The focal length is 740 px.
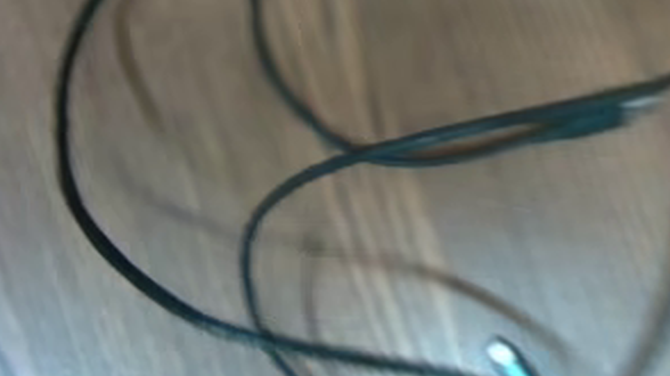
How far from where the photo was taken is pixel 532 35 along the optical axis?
294mm

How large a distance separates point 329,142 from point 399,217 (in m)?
0.041

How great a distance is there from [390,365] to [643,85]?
0.155m

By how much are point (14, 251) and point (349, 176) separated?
134mm

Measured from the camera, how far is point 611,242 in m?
0.291

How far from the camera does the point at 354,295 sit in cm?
30.1

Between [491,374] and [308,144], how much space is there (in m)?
0.119

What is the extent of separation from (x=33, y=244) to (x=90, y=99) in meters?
0.061

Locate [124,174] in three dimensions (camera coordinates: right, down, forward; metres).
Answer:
(-0.081, -0.006, 0.310)

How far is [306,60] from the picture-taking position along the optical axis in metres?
0.303

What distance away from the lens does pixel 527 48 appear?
294 mm

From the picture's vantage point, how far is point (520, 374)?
294 mm

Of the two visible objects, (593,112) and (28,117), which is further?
(28,117)

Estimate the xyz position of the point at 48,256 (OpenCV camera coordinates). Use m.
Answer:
(-0.110, 0.027, 0.312)

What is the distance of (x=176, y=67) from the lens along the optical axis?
30.8 cm

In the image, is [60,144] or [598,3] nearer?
[598,3]

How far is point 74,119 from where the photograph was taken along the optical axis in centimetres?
31.2

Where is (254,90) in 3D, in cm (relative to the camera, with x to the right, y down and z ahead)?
(-3.1, -3.9, 30.5)

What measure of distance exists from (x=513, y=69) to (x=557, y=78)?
0.018 m

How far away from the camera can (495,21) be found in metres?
0.296

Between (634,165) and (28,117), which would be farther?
(28,117)
